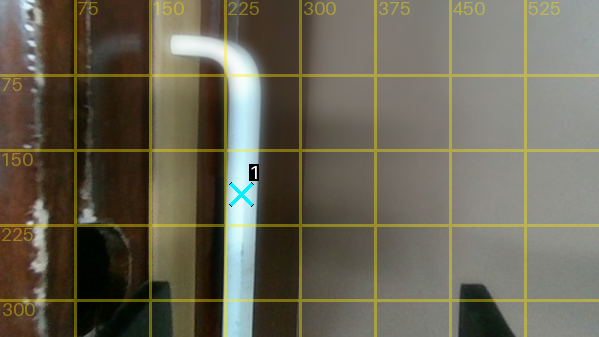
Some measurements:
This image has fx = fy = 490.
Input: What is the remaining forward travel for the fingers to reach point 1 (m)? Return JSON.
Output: {"estimate_m": 0.018}
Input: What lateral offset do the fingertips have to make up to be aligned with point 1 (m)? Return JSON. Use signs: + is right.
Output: {"right_m": -0.028}
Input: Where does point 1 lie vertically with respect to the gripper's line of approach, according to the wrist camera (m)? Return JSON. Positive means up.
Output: {"up_m": 0.035}
